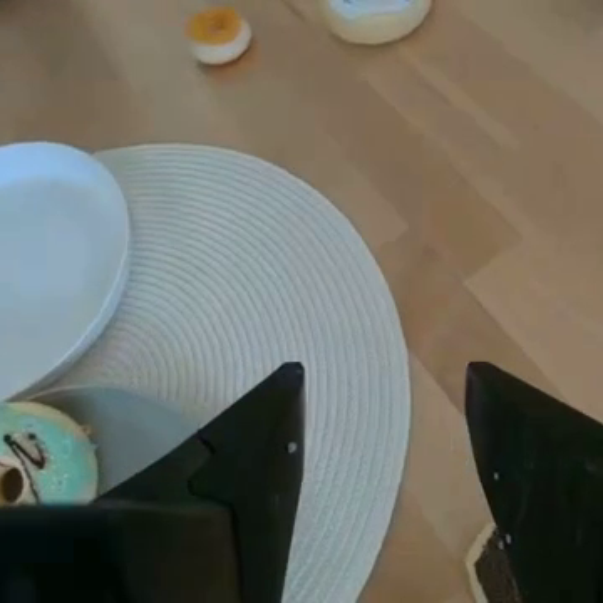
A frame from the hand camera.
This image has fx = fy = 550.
If the gripper shifted slightly right, as seen from its camera, would its distance to the green donut become smaller or larger? Answer: Larger.
One statement says the green donut is right of the image centre; another says it is left. Which should be accepted, the second or the first? Answer: The second.
